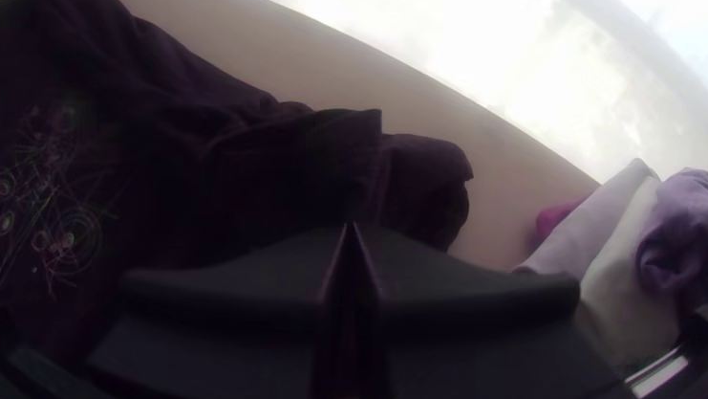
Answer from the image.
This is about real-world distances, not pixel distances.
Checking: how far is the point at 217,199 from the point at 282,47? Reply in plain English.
Close to 18.9 centimeters.
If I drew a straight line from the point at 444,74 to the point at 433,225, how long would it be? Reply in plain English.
Around 42.3 centimeters, point to point.
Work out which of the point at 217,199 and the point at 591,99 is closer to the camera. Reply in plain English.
I'd say the point at 217,199.
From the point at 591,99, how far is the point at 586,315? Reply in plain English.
Straight line: 45.7 centimeters.
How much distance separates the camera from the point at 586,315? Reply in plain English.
The point at 586,315 sits about 13.0 centimeters away.
